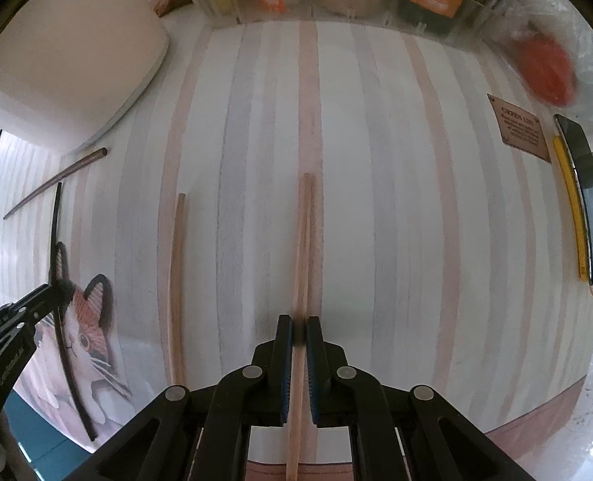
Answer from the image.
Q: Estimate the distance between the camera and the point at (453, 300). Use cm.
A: 11.7 centimeters
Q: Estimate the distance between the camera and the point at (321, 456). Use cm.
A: 11.3 centimeters
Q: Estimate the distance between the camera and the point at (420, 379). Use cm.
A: 11.5 centimeters
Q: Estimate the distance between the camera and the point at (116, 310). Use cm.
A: 13.2 centimeters
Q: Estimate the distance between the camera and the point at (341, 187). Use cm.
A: 12.3 centimeters
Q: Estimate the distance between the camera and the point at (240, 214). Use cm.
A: 12.6 centimeters
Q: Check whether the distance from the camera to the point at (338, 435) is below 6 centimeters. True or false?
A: false
